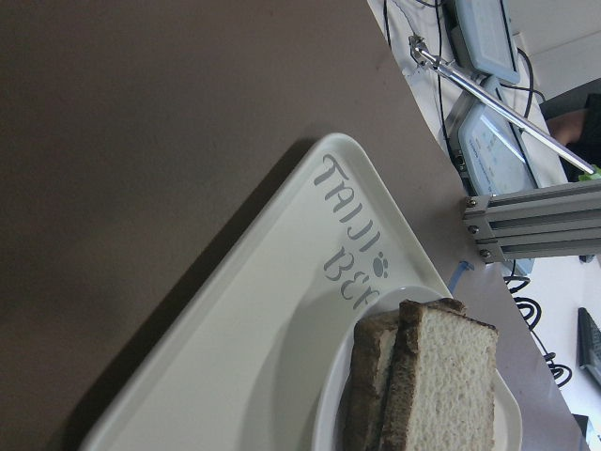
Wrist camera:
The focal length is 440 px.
Where along the depth axis is pixel (362,27), counting from the camera (cm)? Roughly is fine. Reply in plain English.
Roughly 35cm from the viewpoint.

How far does the camera sit from pixel (319,194) (cm)? Roughly is fine. Reply in plain English.
I'd say 29cm.

Range to pixel (524,254) (cm)? Roughly is fine. Reply in plain English.
The depth is 43cm.

How far is pixel (341,392) from where the picture was taken (cm)? Roughly is fine. Reply in plain English.
Maybe 27cm.

